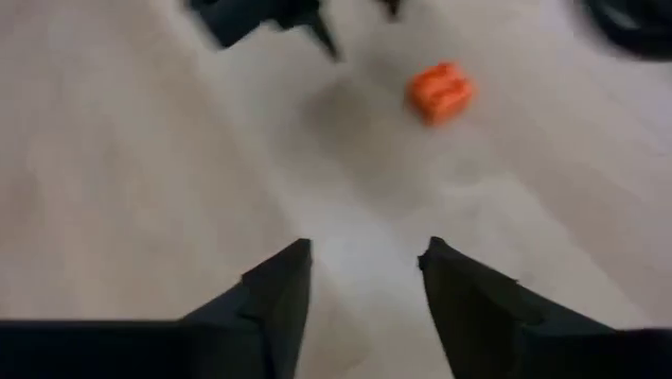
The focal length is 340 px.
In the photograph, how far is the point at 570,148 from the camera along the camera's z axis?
22.8cm

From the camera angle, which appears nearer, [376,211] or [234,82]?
[376,211]

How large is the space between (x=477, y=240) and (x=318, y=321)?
0.11 m

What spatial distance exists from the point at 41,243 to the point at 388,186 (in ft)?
0.79

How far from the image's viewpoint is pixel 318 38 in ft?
0.72

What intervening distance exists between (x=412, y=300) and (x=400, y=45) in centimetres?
18.8

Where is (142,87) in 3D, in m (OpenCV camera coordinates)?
(-0.153, -0.080, 0.271)

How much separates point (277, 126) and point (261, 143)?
17 millimetres

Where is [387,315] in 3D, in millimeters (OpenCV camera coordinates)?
(30, 74, 202)

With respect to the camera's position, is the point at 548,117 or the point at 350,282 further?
the point at 548,117

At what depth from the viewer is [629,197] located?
0.702ft

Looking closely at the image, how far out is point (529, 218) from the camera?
0.21 metres

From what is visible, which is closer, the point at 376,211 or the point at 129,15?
the point at 376,211

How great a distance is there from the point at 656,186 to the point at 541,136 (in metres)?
0.07

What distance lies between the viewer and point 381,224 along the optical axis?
0.22 meters

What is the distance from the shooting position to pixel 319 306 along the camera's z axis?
0.21 meters

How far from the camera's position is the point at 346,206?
22.6 cm

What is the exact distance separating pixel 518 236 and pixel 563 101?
0.346 ft

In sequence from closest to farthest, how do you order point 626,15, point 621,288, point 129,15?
point 621,288
point 626,15
point 129,15

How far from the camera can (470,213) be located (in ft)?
0.72

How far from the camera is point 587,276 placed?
7.90 inches

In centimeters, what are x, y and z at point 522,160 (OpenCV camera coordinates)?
(12.4, -1.9, 22.7)

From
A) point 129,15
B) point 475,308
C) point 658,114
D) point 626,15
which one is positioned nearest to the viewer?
point 475,308
